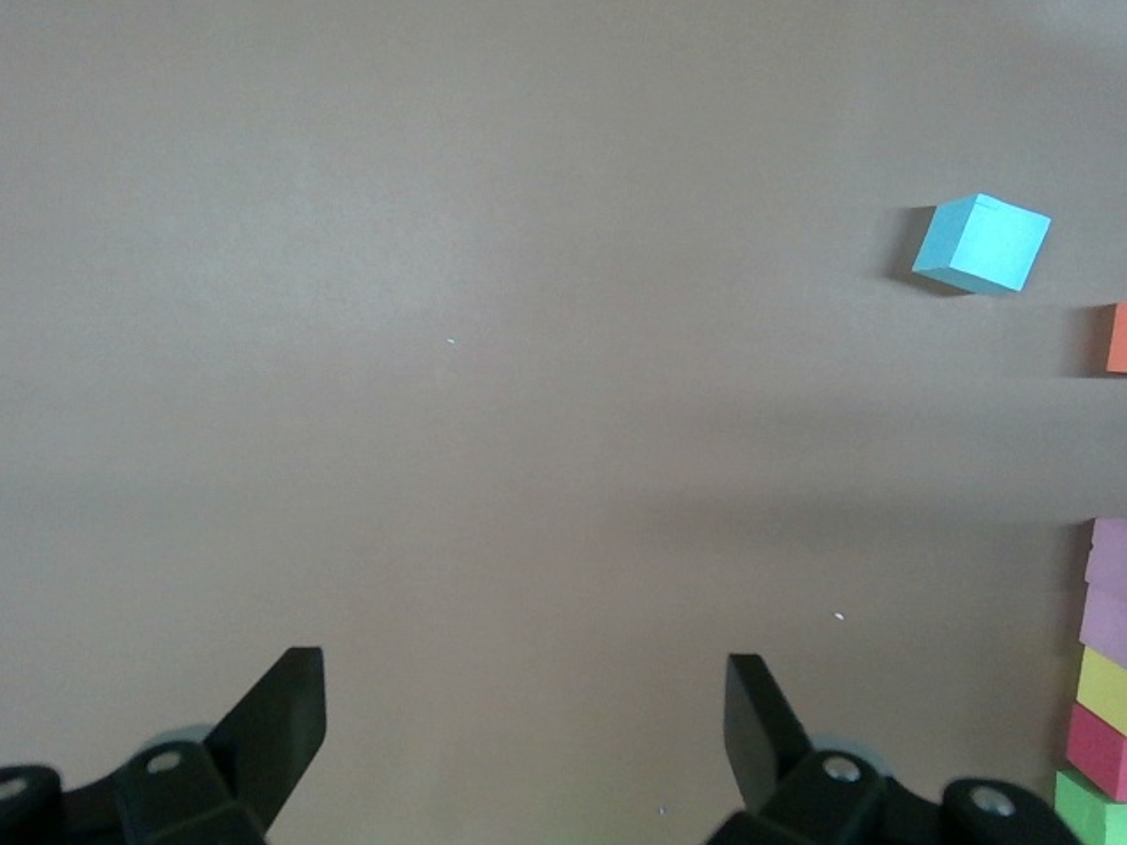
Query: 6 inches wide hole, the light blue block at <979, 243> pass or not
True or false?
Result: True.
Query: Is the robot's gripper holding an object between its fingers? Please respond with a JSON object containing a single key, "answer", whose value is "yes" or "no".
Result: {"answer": "no"}
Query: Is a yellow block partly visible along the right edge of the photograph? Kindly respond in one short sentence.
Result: Yes, a yellow block is partly visible along the right edge.
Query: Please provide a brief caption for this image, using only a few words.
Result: Colored blocks near a black robotic gripper
